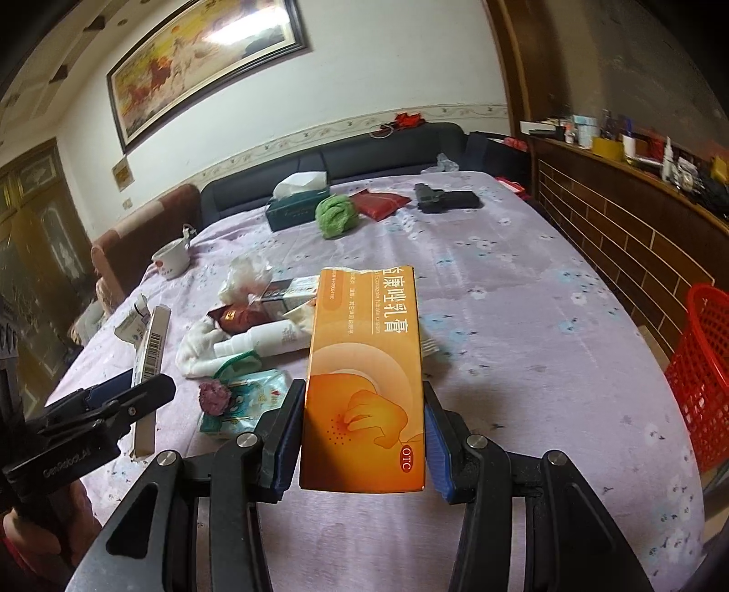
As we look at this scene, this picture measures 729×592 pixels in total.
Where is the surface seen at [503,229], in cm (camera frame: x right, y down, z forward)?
(21.5, -12.8, 36.6)

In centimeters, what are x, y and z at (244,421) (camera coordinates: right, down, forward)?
(-8.4, 7.9, 18.4)

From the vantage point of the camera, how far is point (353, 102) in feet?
4.48

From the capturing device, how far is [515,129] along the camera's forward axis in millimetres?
1077

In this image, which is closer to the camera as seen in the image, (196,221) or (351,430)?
(351,430)

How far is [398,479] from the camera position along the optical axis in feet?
0.28

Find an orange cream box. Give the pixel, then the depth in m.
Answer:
(365, 386), 0.104 m

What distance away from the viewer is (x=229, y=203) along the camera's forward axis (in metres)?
1.61

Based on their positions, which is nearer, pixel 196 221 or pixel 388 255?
pixel 388 255

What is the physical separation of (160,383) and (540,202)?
137.2cm

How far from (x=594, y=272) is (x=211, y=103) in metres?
2.29

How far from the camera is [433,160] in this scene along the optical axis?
4.299 feet

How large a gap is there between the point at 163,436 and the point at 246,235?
50.4 cm

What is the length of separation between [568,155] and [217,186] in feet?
6.51

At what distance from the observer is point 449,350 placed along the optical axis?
222 millimetres

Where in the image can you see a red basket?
(701,378)

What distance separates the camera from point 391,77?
1.23 metres

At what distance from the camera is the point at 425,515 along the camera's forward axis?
0.13 meters

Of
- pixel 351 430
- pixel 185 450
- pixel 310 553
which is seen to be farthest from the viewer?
pixel 185 450
